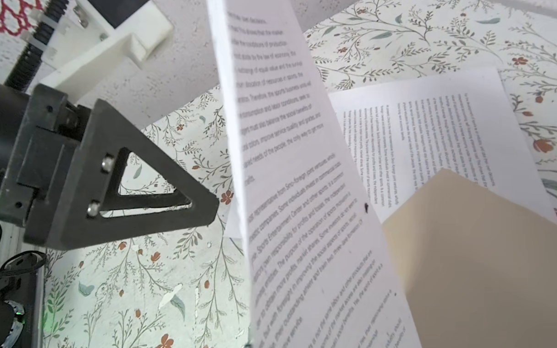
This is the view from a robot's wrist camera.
Comparing the spot at pixel column 387, row 232 and the spot at pixel column 245, row 204, the more distant object is the spot at pixel column 387, row 232.
From the viewpoint of this photo, the spot at pixel column 43, row 49 is 17.8 centimetres away.
Measured in 3D, the distance from the spot at pixel column 387, row 232 to the spot at pixel column 372, row 165 is 8.0 centimetres.
Checking the spot at pixel column 238, row 56 against the spot at pixel column 372, row 165, the farther from the camera turns out to be the spot at pixel column 372, row 165.
From where the picture was taken, the spot at pixel column 535, row 125 is about 32.3 centimetres away.
